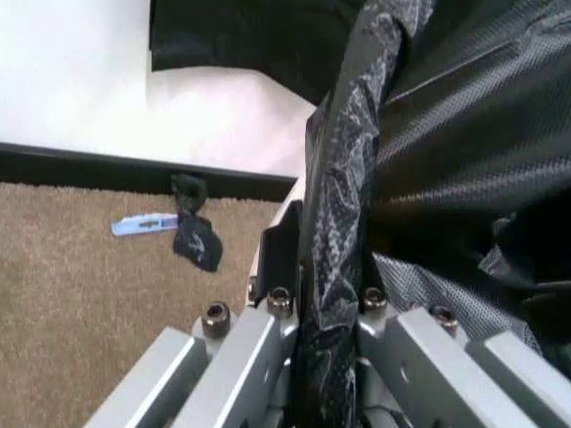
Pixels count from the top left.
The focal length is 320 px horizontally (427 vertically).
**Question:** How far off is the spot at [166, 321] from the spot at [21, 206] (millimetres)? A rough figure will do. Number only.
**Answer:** 229

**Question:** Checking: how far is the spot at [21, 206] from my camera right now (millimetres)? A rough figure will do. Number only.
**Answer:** 422

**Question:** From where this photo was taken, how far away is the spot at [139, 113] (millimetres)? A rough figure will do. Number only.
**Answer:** 447

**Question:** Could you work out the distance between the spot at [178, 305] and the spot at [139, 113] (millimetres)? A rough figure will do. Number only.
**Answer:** 215

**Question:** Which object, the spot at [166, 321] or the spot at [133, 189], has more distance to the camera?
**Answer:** spot at [133, 189]

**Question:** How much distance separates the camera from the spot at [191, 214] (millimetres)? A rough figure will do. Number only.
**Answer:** 546

